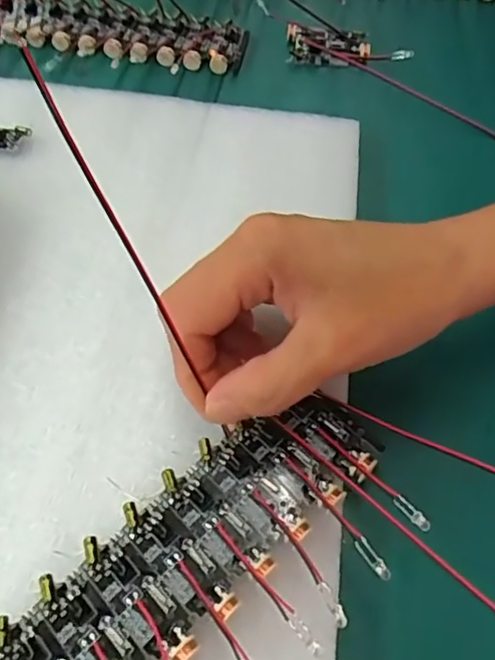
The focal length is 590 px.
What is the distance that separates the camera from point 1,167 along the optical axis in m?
0.276

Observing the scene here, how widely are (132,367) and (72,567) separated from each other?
7.1 cm

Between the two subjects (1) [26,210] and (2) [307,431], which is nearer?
(2) [307,431]

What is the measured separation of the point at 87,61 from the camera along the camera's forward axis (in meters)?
0.338

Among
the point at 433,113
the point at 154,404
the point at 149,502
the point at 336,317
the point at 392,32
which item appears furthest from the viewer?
the point at 392,32

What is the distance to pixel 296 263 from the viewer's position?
0.573 ft

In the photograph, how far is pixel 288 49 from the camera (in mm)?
353

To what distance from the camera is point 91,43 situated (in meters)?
0.336

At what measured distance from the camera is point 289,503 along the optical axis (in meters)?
0.193

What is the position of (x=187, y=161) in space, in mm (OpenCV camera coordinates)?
(-29, -82, 286)

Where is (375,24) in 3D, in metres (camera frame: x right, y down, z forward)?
(0.081, -0.193, 0.366)

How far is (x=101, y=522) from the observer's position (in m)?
0.191

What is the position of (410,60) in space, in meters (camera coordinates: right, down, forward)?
(0.093, -0.153, 0.330)

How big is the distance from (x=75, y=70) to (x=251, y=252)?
0.225 meters

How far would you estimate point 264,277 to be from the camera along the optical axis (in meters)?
0.176

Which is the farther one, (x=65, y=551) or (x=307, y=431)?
(x=307, y=431)

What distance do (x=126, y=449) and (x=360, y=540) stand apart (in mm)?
84

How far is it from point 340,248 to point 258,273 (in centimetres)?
2.6

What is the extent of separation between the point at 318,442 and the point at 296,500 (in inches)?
0.87

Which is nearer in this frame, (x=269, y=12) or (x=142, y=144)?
(x=142, y=144)

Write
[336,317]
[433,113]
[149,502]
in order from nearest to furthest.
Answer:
1. [336,317]
2. [149,502]
3. [433,113]

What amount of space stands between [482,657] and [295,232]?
14.2 cm

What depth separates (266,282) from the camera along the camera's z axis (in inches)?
6.99
